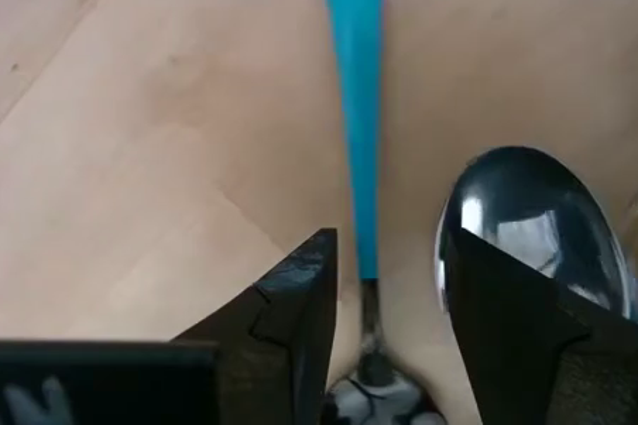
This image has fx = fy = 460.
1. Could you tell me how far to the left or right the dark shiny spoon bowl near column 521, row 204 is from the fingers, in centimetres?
Right by 2.5 cm.
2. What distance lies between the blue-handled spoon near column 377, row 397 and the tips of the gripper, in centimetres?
3.8 cm.
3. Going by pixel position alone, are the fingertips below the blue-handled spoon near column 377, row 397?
No.
